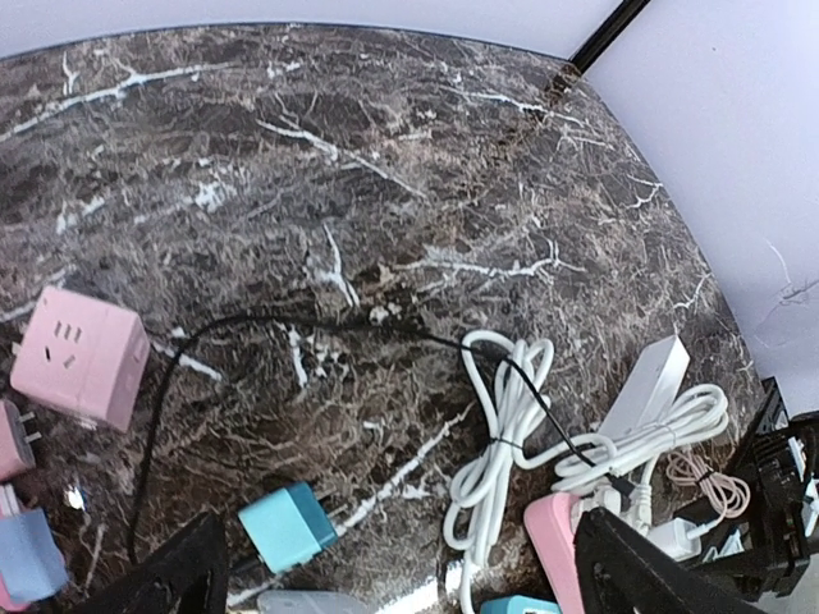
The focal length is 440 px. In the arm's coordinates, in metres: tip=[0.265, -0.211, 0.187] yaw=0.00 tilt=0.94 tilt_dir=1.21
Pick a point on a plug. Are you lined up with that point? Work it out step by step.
Plug: pixel (288, 527)
Going straight down, the gripper lands at: (287, 517)
Gap right in the picture ≈ 0.001 m
Gap up in the picture ≈ -0.006 m
Picture right, in the arm's axes = (cos(yaw), sin(yaw)) = (cos(0.00), sin(0.00)) = (1.000, 0.000)
Picture up, in the arm's axes = (-sin(yaw), cos(yaw)) = (0.000, 1.000)
Move = gap right · picture right + gap up · picture up = 0.001 · (1.000, 0.000) + (-0.006) · (0.000, 1.000) = (0.001, -0.006) m
Target = tip + move = (0.265, -0.211) + (0.001, -0.006) = (0.266, -0.217) m
Distance to move = √(0.001² + (-0.006)²) = 0.006 m
Lined up (within 0.02 m)? 0.006 < 0.02, so yes
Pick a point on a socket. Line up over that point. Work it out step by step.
Socket: pixel (649, 390)
Going straight down, the gripper lands at: (287, 517)
Gap right in the picture ≈ 0.312 m
Gap up in the picture ≈ 0.090 m
Picture right, in the arm's axes = (cos(yaw), sin(yaw)) = (cos(0.00), sin(0.00)) = (1.000, 0.000)
Picture up, in the arm's axes = (-sin(yaw), cos(yaw)) = (0.000, 1.000)
Move = gap right · picture right + gap up · picture up = 0.312 · (1.000, 0.000) + 0.090 · (0.000, 1.000) = (0.312, 0.090) m
Target = tip + move = (0.265, -0.211) + (0.312, 0.090) = (0.577, -0.121) m
Distance to move = √(0.312² + 0.090²) = 0.325 m
Lined up to begin with (within 0.02 m)? 0.325 ≥ 0.02, so no
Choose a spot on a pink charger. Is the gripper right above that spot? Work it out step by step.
Pink charger: pixel (81, 361)
Going straight down, the gripper lands at: (287, 517)
Gap right in the picture ≈ -0.118 m
Gap up in the picture ≈ 0.064 m
Picture right, in the arm's axes = (cos(yaw), sin(yaw)) = (cos(0.00), sin(0.00)) = (1.000, 0.000)
Picture up, in the arm's axes = (-sin(yaw), cos(yaw)) = (0.000, 1.000)
Move = gap right · picture right + gap up · picture up = -0.118 · (1.000, 0.000) + 0.064 · (0.000, 1.000) = (-0.118, 0.064) m
Target = tip + move = (0.265, -0.211) + (-0.118, 0.064) = (0.147, -0.147) m
Distance to move = √((-0.118)² + 0.064²) = 0.134 m
Lined up (within 0.02 m)? 0.134 ≥ 0.02, so no
